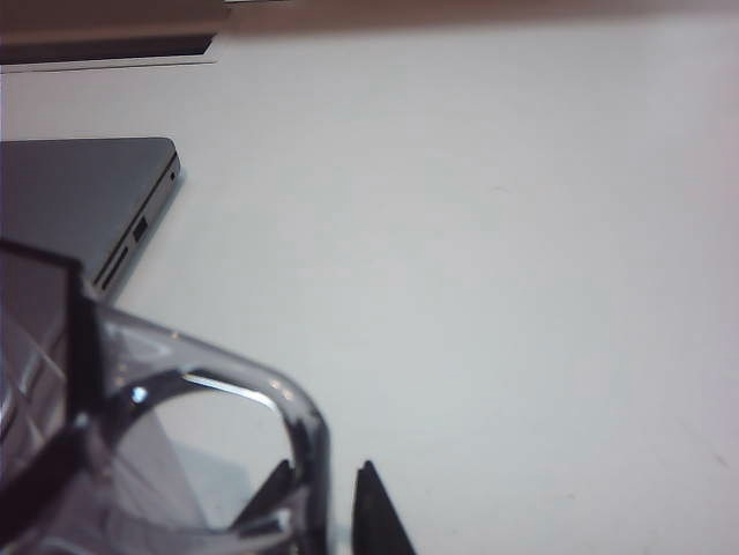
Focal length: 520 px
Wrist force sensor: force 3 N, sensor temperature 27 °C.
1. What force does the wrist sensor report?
3 N
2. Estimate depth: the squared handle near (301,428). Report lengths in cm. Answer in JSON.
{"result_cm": 17.3}
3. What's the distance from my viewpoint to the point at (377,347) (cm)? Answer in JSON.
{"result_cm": 19.6}
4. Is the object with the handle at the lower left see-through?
Yes, the object with the handle is see-through.
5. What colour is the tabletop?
The tabletop is white.
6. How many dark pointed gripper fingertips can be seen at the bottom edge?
There are two dark pointed gripper fingertips.
